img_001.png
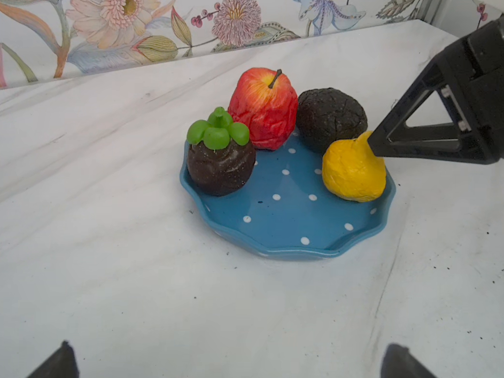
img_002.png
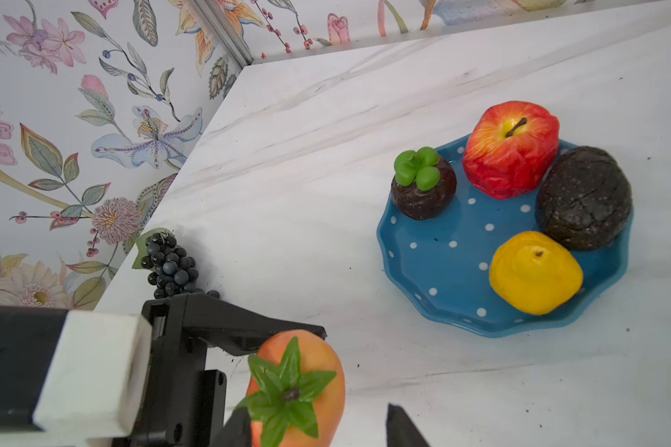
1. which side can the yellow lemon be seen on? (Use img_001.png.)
right
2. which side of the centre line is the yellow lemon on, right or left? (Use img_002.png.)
right
